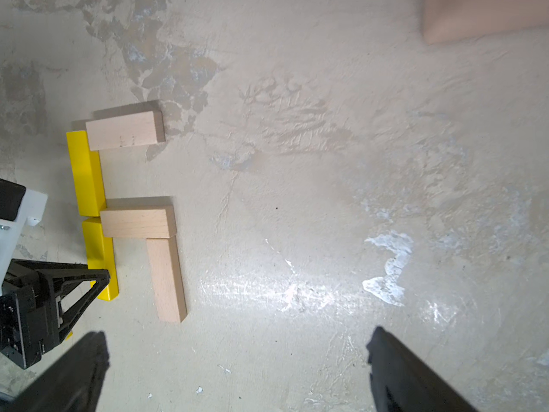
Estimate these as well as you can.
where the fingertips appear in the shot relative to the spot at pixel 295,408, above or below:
above
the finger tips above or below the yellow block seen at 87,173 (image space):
below
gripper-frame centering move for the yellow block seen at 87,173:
left 17 centimetres, down 4 centimetres
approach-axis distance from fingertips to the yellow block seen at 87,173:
23 centimetres
